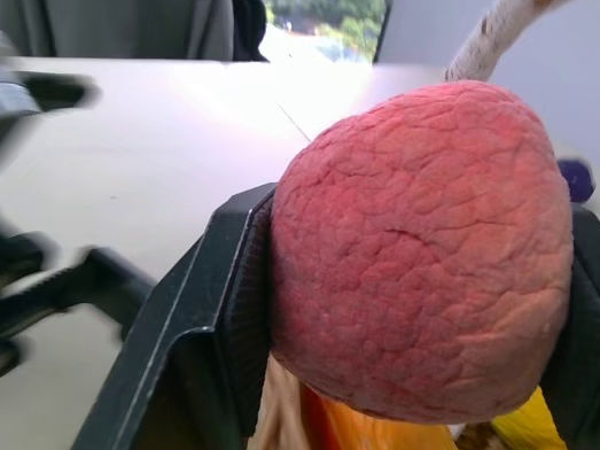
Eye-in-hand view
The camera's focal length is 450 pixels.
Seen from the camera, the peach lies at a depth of 6 cm.
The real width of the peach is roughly 5 cm.
